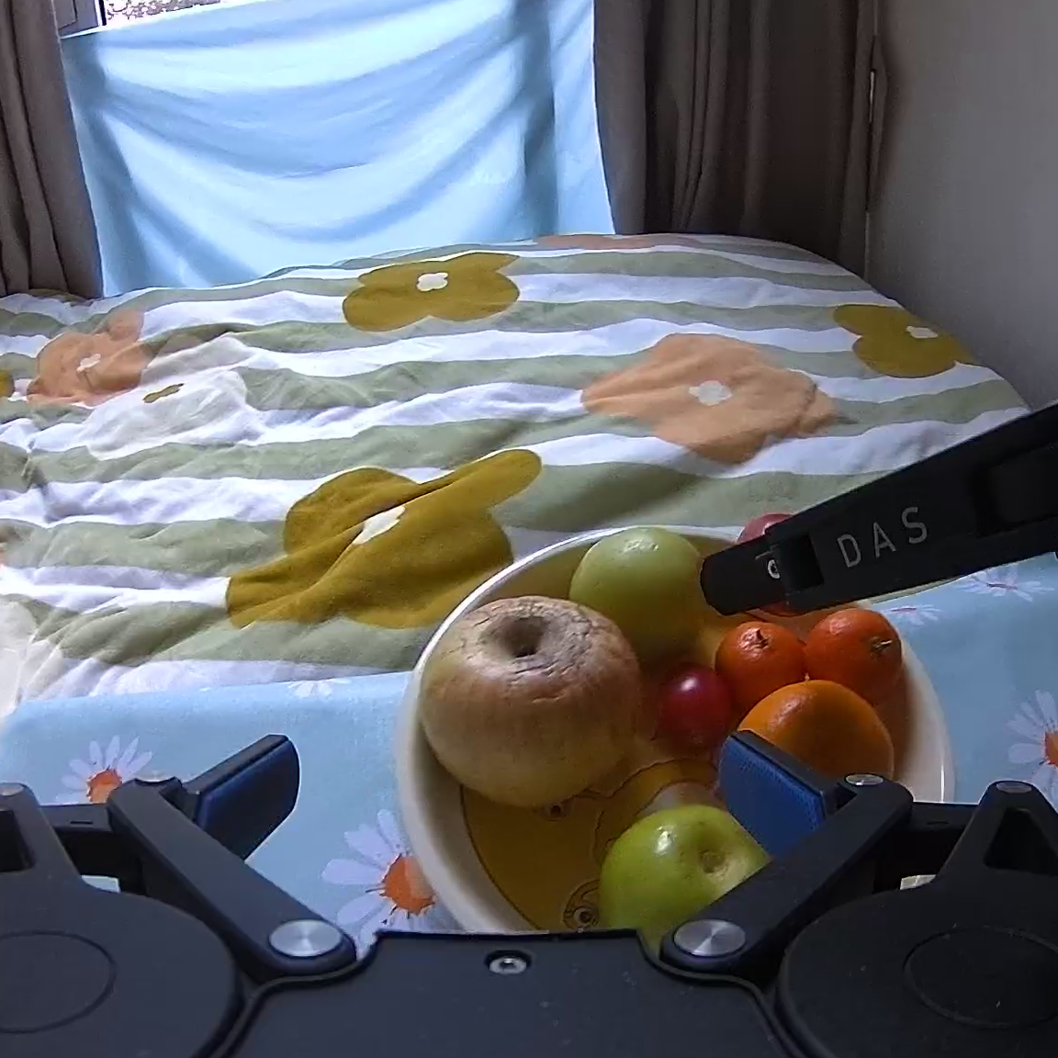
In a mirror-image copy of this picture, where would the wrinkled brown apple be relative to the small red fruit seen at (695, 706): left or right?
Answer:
Right
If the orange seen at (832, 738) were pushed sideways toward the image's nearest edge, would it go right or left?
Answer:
Right
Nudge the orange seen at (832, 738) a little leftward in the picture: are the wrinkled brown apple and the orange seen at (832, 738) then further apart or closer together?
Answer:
Closer together
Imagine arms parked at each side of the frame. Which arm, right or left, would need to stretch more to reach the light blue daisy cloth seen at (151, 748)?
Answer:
Right
